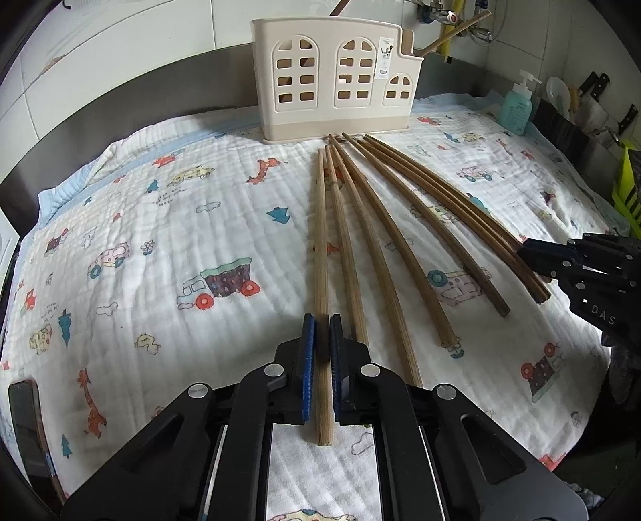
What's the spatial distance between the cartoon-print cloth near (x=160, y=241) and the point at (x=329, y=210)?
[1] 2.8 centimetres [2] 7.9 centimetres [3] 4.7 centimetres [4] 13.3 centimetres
4
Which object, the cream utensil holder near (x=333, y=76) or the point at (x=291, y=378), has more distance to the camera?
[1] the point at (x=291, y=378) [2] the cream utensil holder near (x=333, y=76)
2
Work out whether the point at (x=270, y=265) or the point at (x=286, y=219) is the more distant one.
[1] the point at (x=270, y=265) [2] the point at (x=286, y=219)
2
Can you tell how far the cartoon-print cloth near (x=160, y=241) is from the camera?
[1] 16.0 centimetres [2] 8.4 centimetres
1
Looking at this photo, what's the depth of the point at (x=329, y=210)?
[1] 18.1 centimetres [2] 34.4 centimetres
1
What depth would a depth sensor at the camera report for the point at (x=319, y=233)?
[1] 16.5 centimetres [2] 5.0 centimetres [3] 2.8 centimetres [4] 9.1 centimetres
1
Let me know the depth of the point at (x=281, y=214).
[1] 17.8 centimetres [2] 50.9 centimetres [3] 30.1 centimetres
1
